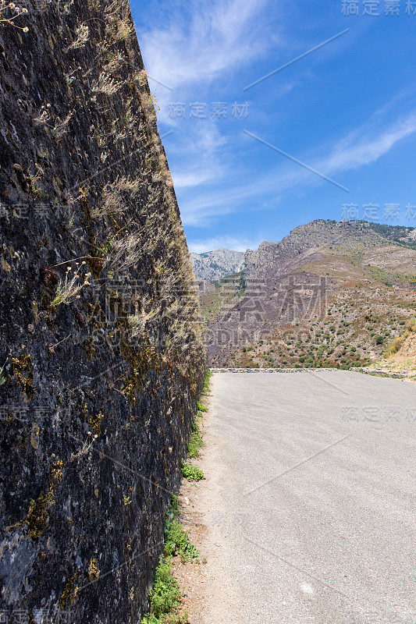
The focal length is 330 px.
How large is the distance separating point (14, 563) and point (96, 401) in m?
1.26

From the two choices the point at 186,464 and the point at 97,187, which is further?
the point at 186,464

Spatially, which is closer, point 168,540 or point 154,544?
point 154,544

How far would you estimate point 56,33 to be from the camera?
2.91m

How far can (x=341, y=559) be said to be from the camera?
4.39 m

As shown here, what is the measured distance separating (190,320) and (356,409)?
7770 millimetres

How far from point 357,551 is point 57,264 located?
529 cm

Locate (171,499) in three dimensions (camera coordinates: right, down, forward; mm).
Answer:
(-590, 3022, 5297)

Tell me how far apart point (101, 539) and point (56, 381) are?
1299mm

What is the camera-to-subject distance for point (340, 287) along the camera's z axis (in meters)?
76.4

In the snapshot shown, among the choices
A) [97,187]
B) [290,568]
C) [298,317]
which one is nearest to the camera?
[97,187]

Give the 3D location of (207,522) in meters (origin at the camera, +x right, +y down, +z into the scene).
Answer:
(-0.01, 3.47, 5.41)

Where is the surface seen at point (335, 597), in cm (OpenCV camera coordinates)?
(146, 328, 379)

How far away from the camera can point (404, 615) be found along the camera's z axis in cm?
352

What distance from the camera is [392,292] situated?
211ft

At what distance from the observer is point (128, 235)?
14.1 ft

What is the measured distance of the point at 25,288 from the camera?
190cm

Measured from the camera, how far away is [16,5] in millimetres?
2305

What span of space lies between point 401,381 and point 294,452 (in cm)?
1587

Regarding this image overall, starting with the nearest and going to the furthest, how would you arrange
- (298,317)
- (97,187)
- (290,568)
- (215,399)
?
(97,187) < (290,568) < (215,399) < (298,317)

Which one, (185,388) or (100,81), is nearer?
(100,81)

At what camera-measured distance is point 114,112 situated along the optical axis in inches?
179

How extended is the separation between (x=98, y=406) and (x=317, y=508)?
479cm
